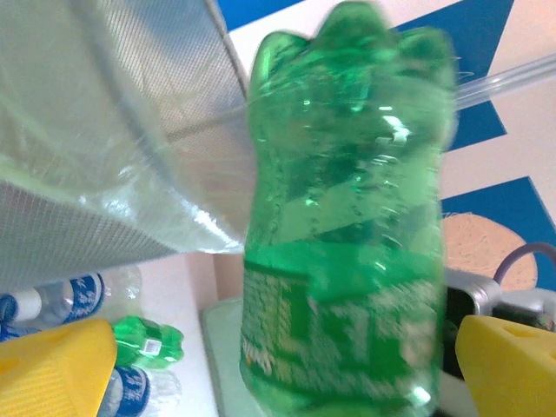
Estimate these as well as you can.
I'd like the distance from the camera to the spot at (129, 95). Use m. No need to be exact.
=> Looks like 0.13 m.
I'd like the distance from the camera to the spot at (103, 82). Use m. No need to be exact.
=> Looks like 0.13 m.
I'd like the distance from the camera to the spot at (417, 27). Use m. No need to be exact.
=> Looks like 0.63 m.
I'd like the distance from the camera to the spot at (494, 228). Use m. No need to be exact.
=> Looks like 0.73 m.
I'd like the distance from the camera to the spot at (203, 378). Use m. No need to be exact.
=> Looks like 0.64 m.
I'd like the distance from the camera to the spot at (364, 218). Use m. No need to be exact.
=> Looks like 0.09 m.
